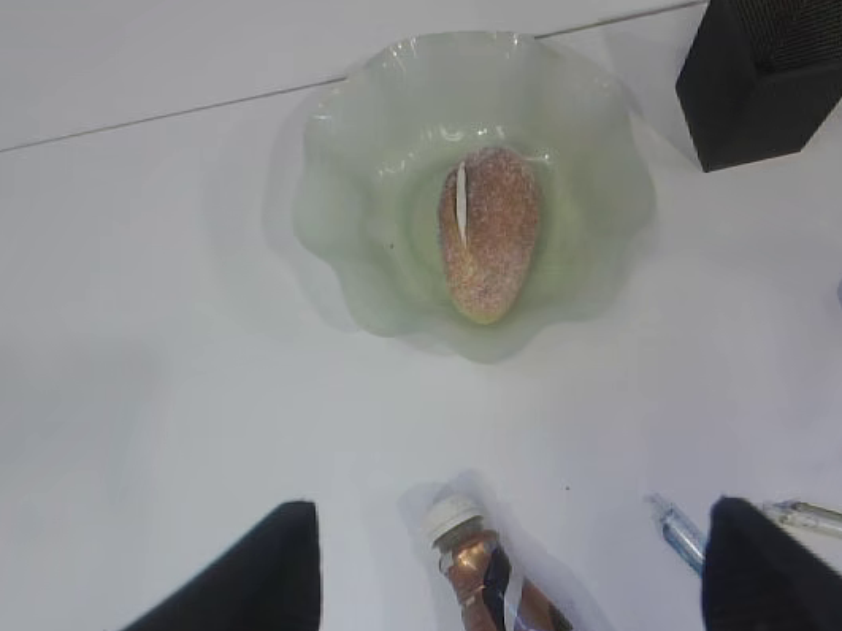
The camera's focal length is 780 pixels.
aim check on the bread, tolerance 2.1 centimeters
Reply YES or NO.

NO

Is the bread still farther away than 50 centimeters along the line the tool tip is pointing? Reply YES or NO.

NO

